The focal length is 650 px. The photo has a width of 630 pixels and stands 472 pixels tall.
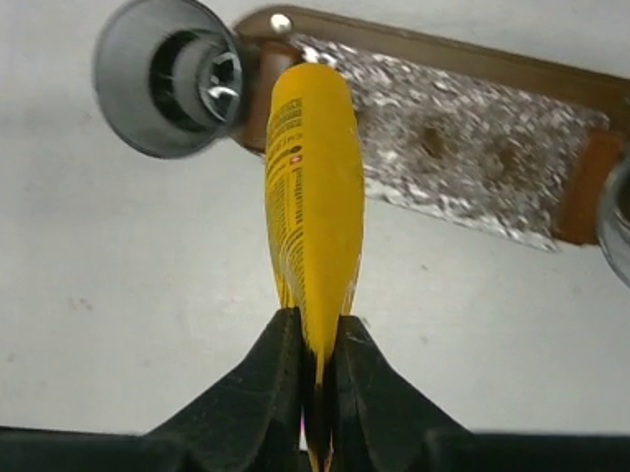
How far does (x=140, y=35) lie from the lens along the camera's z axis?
1.152ft

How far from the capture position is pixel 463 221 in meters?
0.348

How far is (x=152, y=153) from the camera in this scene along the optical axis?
0.339 m

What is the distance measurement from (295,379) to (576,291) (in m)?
0.372

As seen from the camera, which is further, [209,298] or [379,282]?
[209,298]

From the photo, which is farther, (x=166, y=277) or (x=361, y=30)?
(x=166, y=277)

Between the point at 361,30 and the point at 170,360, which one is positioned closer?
the point at 361,30

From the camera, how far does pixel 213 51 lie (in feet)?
1.299

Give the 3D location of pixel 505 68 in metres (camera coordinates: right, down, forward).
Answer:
(0.116, -0.102, 0.390)

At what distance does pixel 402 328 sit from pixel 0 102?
0.364 m

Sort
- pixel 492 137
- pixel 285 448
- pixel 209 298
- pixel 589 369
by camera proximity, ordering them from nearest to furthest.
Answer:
1. pixel 285 448
2. pixel 492 137
3. pixel 589 369
4. pixel 209 298

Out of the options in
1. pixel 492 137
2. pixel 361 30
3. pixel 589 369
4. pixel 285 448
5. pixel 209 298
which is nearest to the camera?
pixel 285 448

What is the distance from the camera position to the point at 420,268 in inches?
17.86

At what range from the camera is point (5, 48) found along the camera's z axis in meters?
0.512

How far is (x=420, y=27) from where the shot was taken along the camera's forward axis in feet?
1.383

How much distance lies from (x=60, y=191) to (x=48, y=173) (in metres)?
0.017

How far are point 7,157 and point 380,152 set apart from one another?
1.110 feet

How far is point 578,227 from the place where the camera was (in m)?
0.323

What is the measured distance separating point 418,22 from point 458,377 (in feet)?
0.810

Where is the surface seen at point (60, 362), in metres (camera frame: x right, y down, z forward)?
(-0.219, 0.109, 0.559)

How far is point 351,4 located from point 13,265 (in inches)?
13.89

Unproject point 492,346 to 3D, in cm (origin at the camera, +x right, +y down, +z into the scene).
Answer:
(12.5, 7.7, 45.0)

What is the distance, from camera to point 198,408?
0.088 m
